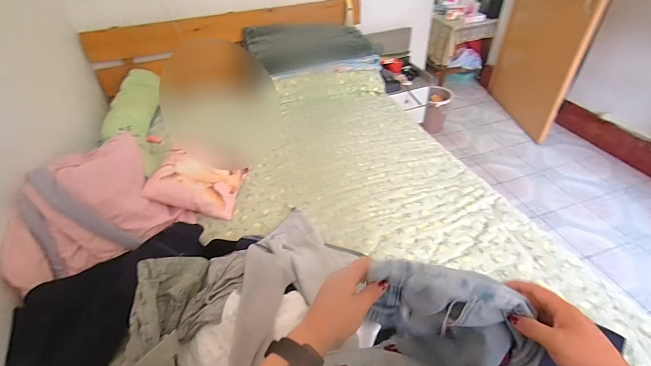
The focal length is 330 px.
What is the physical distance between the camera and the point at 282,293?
0.714 metres

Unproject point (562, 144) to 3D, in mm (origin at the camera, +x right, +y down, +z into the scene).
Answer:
(1560, -254, 2153)

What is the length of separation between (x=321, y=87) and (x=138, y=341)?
1.375m

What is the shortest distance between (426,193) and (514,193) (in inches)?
42.34

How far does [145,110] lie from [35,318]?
1.076 metres

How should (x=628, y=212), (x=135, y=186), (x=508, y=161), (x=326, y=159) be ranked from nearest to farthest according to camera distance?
(x=135, y=186) → (x=326, y=159) → (x=628, y=212) → (x=508, y=161)

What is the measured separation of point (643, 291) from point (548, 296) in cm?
159.3

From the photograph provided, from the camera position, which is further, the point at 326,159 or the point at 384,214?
the point at 326,159

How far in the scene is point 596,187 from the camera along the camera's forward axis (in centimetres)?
187.5

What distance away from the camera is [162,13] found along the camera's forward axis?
6.031 ft

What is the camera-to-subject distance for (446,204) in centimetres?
113.0

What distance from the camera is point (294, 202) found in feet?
3.862

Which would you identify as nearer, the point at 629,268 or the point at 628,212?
the point at 629,268

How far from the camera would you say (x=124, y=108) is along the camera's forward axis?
1.554 m

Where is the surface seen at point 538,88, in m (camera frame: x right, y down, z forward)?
(1.462, -0.648, 2.242)

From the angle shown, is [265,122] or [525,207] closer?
[265,122]

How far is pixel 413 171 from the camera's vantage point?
1.246 meters

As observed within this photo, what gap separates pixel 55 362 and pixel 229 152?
0.866 metres

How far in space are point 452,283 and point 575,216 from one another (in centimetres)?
184.9

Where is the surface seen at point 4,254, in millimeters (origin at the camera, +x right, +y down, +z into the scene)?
(-759, 169, 771)

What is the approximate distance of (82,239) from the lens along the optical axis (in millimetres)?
902

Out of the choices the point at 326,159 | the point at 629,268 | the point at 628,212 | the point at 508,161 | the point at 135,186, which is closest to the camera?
the point at 135,186

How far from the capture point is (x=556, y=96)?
6.834 ft
